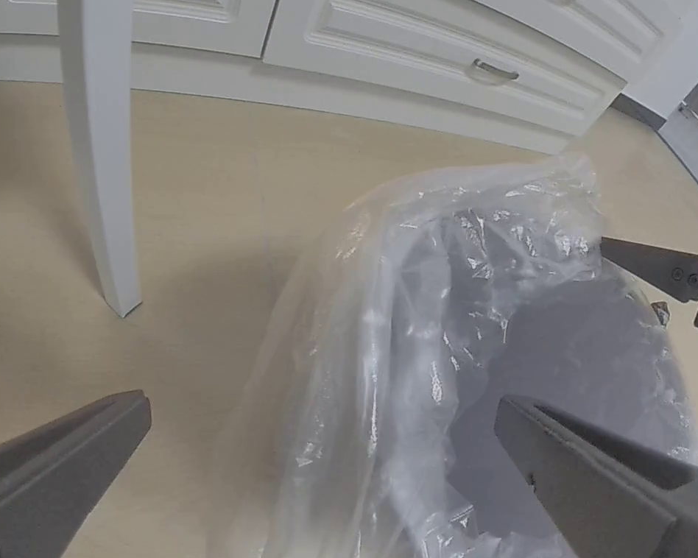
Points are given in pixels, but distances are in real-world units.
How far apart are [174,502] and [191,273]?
21.7cm

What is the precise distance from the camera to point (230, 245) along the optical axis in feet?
1.350

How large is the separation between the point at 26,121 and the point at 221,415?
17.51 inches

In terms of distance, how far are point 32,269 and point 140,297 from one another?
0.395 feet

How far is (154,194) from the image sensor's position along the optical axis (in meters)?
0.402

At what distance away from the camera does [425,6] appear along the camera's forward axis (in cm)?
45.4

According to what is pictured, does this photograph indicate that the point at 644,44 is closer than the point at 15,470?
No

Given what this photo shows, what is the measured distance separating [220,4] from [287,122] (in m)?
0.208

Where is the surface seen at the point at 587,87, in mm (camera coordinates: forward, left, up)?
(678, -521, 386)

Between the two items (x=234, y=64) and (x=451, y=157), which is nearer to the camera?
(x=234, y=64)

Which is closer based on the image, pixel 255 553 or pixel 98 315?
pixel 255 553

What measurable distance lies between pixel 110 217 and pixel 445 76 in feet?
1.885

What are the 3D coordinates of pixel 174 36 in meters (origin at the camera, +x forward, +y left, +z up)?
(0.404, 0.229, 0.314)

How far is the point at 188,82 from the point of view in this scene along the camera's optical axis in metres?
0.482

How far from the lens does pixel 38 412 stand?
254 mm

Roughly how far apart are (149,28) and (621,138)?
5.607ft

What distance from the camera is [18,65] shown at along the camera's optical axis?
1.185 feet

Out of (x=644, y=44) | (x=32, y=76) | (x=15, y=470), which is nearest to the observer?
(x=15, y=470)

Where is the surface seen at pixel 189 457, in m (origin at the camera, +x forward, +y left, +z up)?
(0.296, 0.130, -0.154)

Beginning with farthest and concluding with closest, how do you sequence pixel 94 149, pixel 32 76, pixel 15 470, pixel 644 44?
pixel 644 44, pixel 32 76, pixel 94 149, pixel 15 470

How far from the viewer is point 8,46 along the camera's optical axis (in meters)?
0.331

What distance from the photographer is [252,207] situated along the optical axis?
44.9cm

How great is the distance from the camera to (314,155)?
54.0 centimetres
